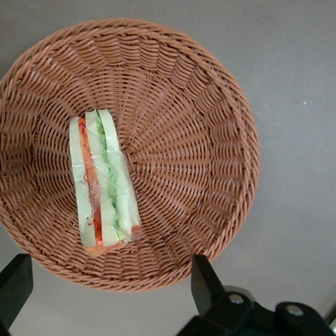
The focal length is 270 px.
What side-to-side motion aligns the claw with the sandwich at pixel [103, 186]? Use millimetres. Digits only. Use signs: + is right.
-15

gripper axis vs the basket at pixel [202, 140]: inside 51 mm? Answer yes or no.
No.

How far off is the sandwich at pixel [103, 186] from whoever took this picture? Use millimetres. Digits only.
246

